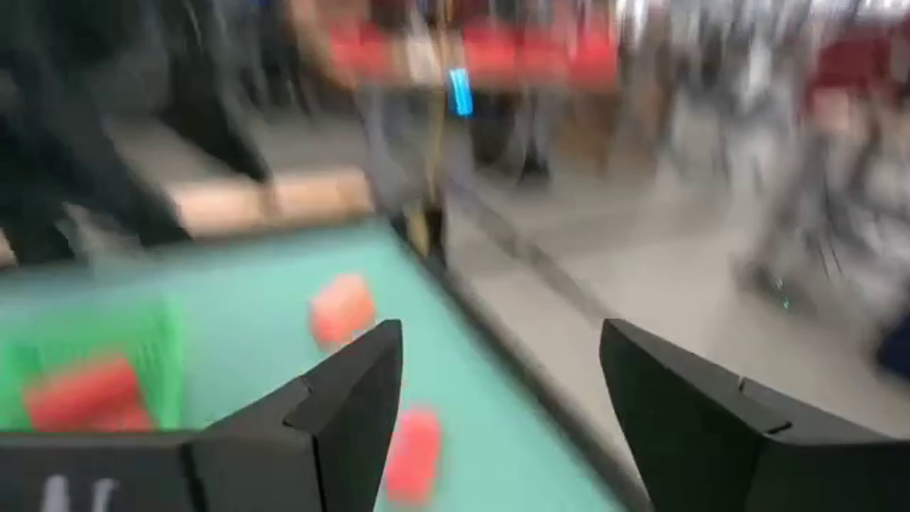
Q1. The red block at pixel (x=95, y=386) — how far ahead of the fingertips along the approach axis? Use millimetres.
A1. 169mm

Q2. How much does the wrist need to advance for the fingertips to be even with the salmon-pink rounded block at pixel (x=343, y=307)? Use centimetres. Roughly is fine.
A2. 30cm

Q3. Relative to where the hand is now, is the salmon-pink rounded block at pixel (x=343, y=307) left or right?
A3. left

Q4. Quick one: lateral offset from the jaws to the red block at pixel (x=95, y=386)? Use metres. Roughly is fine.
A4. left by 0.26m

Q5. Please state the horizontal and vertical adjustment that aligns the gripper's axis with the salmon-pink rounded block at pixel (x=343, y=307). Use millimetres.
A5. left by 120mm, down by 143mm

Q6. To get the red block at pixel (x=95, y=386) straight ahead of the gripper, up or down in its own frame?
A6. down

